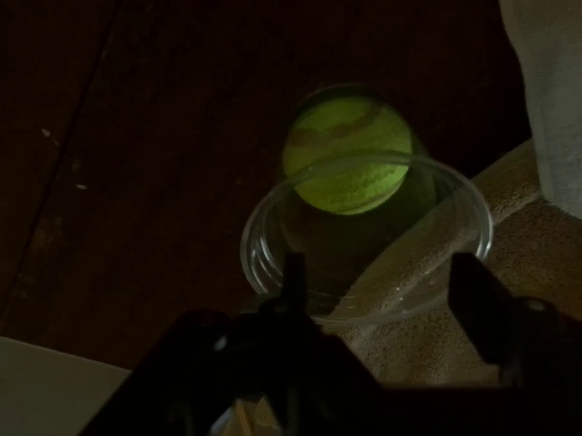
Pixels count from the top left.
Prompt: Quick one: the yellow-green ball at (349, 154) or the surface at (522, 384), which is farther out from the camera?
(1) the yellow-green ball at (349, 154)
(2) the surface at (522, 384)
Response: 1

Prompt: Find the distance between the yellow-green ball at (349, 154) and the surface at (101, 211).
(1) 18.2cm
(2) 8.5cm
Response: 1

Prompt: What's the 3D distance the surface at (522, 384) to the surface at (235, 195)?
(1) 44.5cm
(2) 5.5cm
(3) 11.1cm
(4) 22.2cm
Response: 4

Prompt: What's the depth to the surface at (235, 195)?
(1) 81.6cm
(2) 29.1cm
(3) 17.4cm
(4) 48.7cm
Response: 2

Prompt: Please report the distance between the lens and the surface at (34, 250).
(1) 11.2cm
(2) 32.4cm
(3) 19.1cm
(4) 6.6cm
Response: 2

